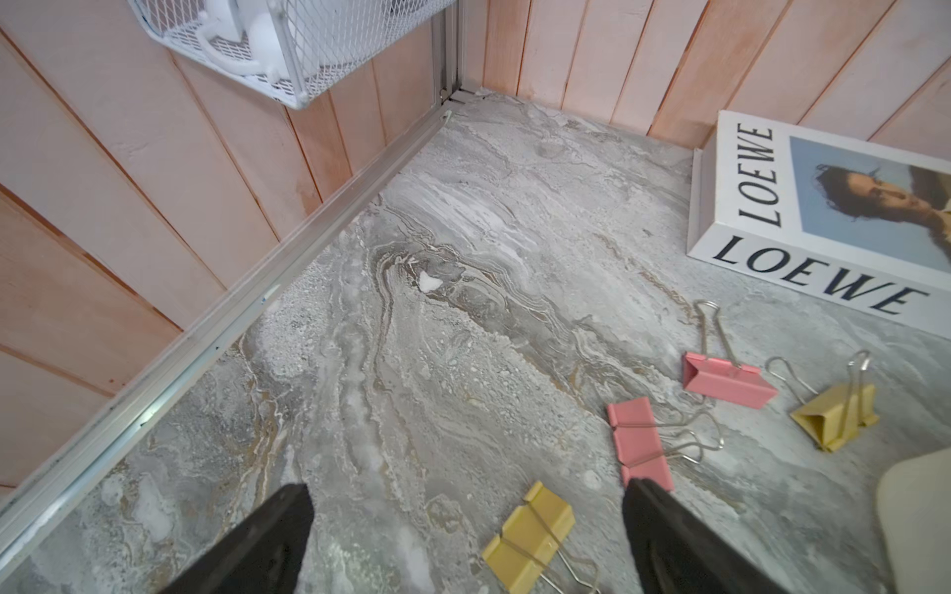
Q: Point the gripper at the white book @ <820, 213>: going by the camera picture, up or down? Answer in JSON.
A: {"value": "up"}
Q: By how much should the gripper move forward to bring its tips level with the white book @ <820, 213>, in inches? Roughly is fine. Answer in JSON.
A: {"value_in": 8}
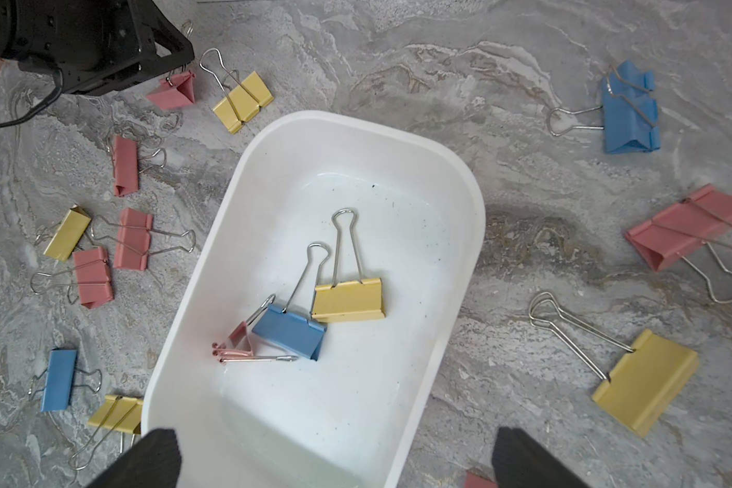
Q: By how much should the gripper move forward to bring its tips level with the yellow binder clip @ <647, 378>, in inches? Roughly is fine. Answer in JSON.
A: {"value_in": 3}
